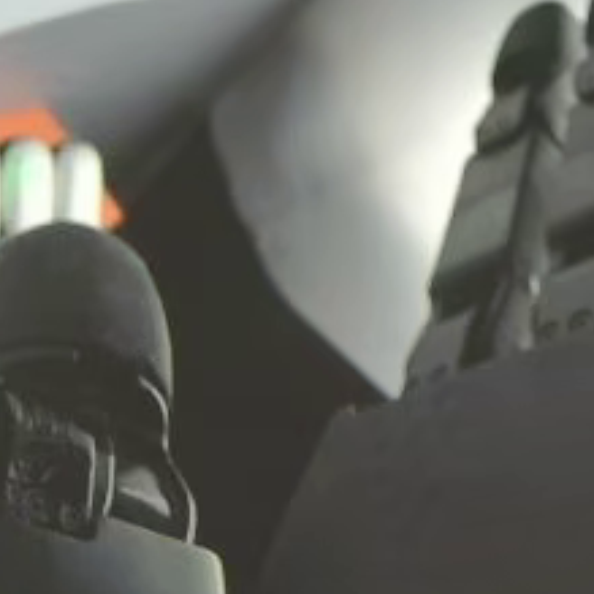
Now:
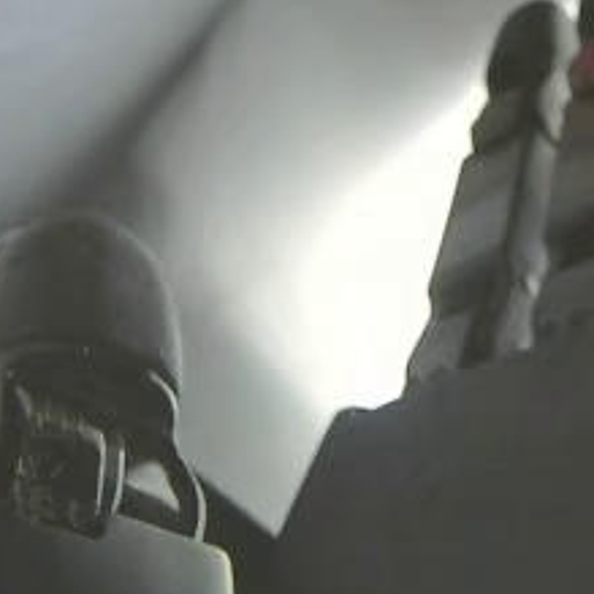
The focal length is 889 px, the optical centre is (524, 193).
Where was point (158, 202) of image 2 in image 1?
[320, 66]
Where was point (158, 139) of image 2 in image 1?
[329, 5]
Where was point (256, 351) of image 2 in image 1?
[399, 215]
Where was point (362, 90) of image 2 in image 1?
out of view
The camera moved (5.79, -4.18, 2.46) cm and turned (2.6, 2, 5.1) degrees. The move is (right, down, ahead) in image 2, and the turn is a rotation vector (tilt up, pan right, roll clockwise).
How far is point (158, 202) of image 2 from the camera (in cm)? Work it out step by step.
Same point in image 1: (320, 66)
Lens distortion: small
Without the rotation = (320, 66) rotated by (-2.6, -2, -5.1) degrees = (279, 126)
Shift in x = 279 - 158 = 121 px
Pixels from centre = 279 - 524 = -245 px
Depth = (focal length * move right - pixels from centre * move ahead) / shift = (889 * 5.79 - (-245) * 2.46) / 121 = (5147.31 - (-602.7)) / 121 = 5750.01 / 121 = 47.5 cm
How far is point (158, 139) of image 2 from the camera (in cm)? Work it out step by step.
Same point in image 1: (329, 5)
Lens distortion: small
Without the rotation = (329, 5) rotated by (-2.6, -2, -5.1) degrees = (284, 65)
Shift in x = 284 - 158 = 126 px
Pixels from centre = 284 - 524 = -240 px
Depth = (focal length * move right - pixels from centre * move ahead) / shift = (889 * 5.79 - (-240) * 2.46) / 126 = (5147.31 - (-590.4)) / 126 = 5737.71 / 126 = 45.5 cm
